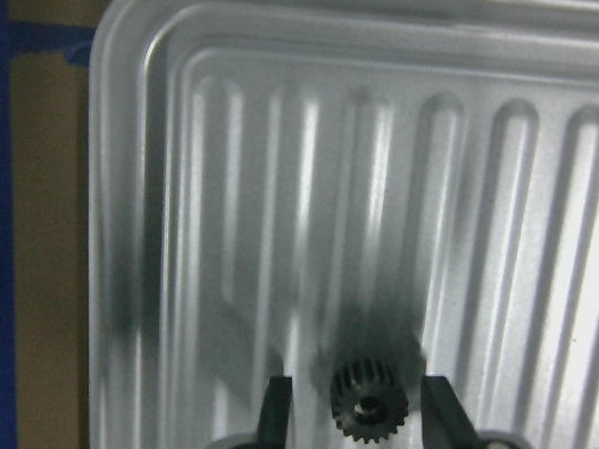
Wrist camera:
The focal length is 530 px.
(1) camera to the point at 156,165 distance pls
Solution: 15 centimeters
(2) What depth does the camera see the point at 248,190 at?
Solution: 15 centimeters
(3) Quick check: how far is the point at 156,165 from the point at 548,349?
Solution: 13 centimeters
(4) Based on this photo, what's the distance between the point at 209,269 and the point at 315,372?
Solution: 4 centimeters
(5) What is the distance between the camera and the point at 548,349?
Solution: 16 centimeters
